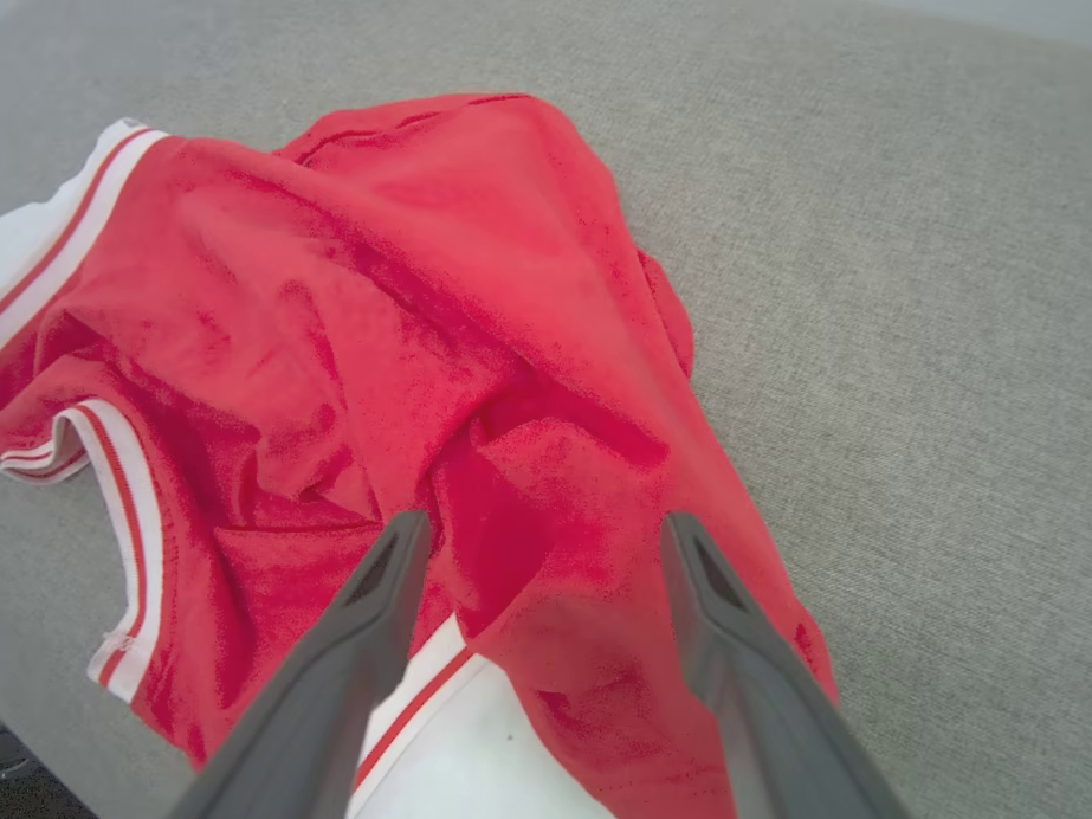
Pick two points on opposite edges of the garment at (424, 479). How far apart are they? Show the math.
Physical size ≈ 23.9 cm
Endpoints: (94, 678), (687, 322)
Size in the image = sqrt((687 - 94)^2 + (678 - 322)^2) = 692 px
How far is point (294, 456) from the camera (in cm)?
18.0
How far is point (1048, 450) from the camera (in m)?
0.179
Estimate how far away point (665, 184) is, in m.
0.239
